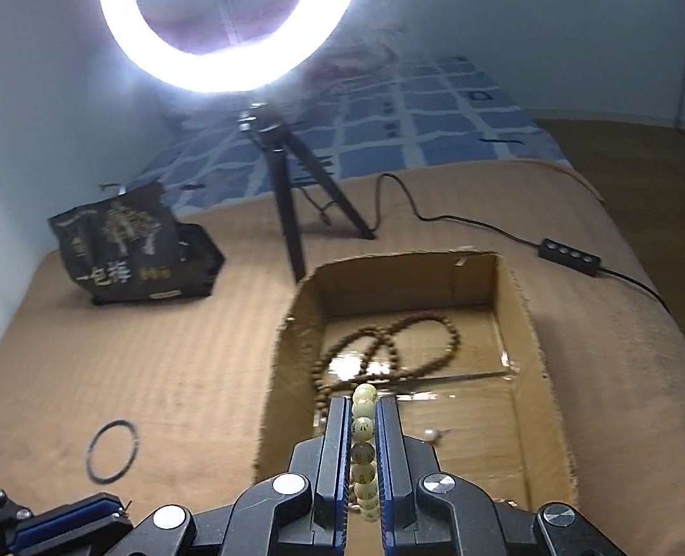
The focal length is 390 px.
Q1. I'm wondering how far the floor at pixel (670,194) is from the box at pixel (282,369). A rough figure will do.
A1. 134 centimeters

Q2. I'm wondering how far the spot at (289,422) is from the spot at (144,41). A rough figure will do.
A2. 37 centimeters

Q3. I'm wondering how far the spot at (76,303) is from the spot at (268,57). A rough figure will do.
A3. 47 centimeters

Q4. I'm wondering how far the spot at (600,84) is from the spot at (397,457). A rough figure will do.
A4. 187 centimeters

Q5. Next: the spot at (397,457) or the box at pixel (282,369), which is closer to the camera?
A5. the spot at (397,457)

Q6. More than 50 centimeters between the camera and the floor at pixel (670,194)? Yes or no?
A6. yes

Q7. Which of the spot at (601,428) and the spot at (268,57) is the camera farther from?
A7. the spot at (268,57)

